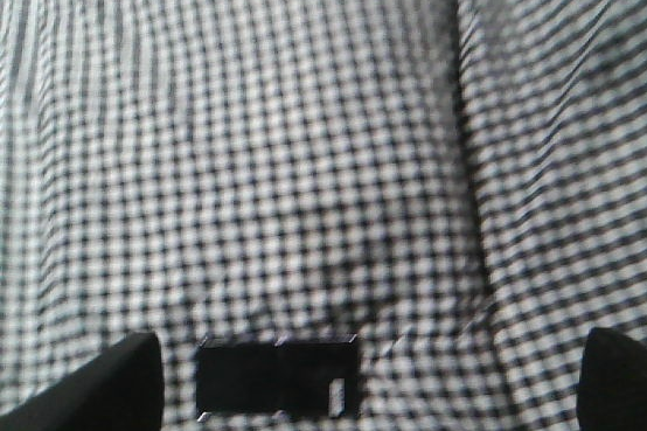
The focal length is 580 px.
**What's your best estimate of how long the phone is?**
around 6.5 inches

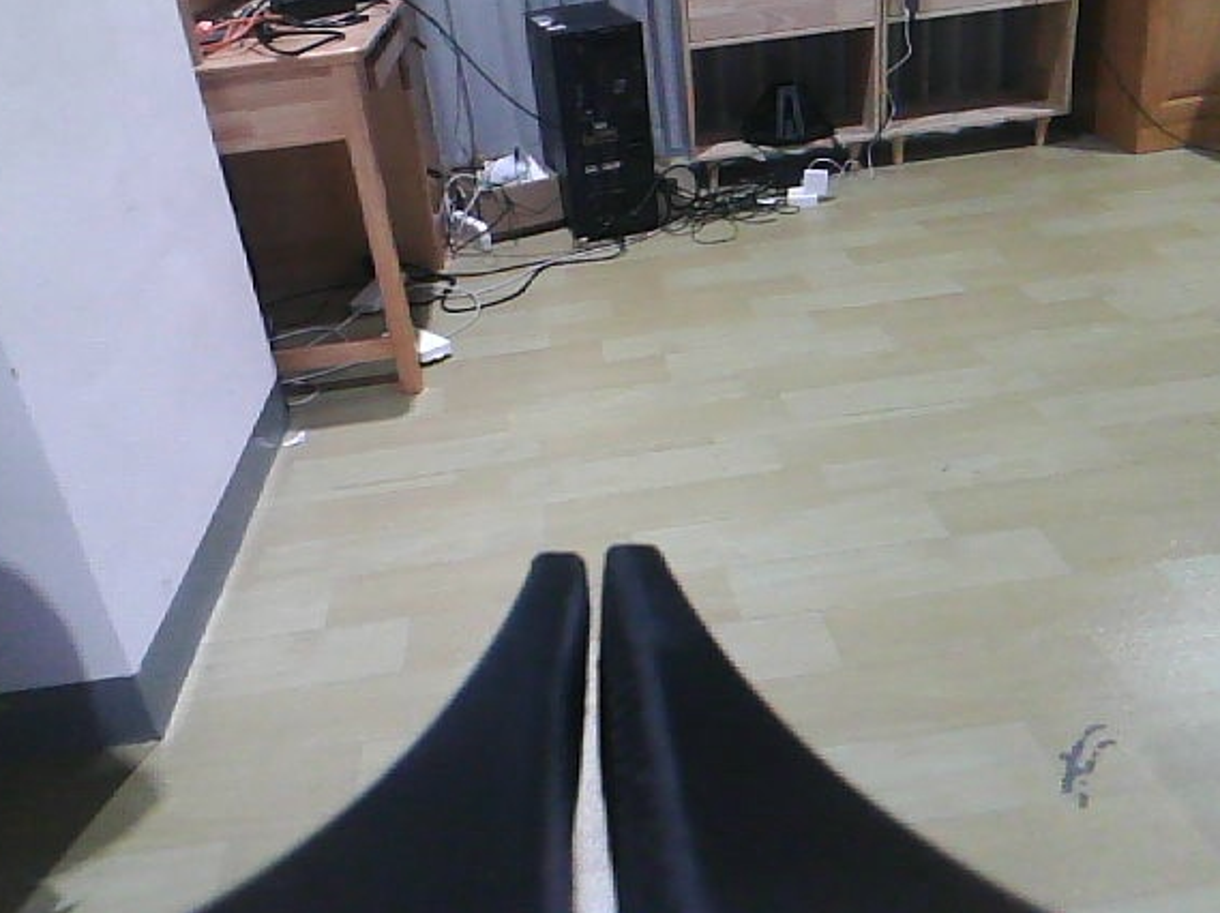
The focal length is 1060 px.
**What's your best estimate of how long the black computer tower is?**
around 25.9 inches

